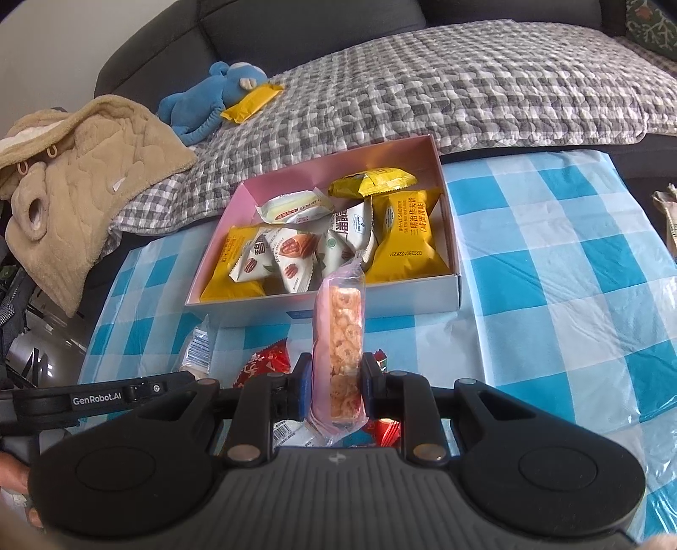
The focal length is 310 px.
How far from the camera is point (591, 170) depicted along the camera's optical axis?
0.26 m

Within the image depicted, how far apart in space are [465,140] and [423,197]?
0.13m

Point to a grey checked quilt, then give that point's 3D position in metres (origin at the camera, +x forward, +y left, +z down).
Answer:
(423, 85), at (0.336, -0.113, -0.263)

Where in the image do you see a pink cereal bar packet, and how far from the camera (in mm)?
[340,338], 135 mm

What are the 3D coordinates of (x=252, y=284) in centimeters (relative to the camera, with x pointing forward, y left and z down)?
(27.9, 7.6, -0.4)

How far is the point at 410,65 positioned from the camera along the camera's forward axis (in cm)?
38.7

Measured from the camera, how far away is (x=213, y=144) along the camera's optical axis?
1.751 ft

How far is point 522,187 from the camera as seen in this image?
28.1 cm

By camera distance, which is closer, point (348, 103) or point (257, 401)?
point (257, 401)

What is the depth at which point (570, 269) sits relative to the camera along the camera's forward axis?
213mm

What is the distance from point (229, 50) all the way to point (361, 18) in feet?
1.22

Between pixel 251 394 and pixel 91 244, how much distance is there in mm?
689

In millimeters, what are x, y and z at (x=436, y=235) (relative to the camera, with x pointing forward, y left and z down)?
(284, -94, -50)

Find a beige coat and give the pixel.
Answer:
(76, 169)

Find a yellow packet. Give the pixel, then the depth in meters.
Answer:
(251, 101), 0.535 meters

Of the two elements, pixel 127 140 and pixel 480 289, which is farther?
pixel 127 140

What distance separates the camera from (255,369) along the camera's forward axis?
0.24 metres

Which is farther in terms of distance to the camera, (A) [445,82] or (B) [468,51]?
(B) [468,51]

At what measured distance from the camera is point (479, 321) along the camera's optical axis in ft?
0.73

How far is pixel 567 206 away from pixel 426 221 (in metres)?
0.16

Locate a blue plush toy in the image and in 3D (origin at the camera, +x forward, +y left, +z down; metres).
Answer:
(216, 93), at (0.583, 0.275, -0.446)

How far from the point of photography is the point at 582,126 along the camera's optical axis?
26.8cm
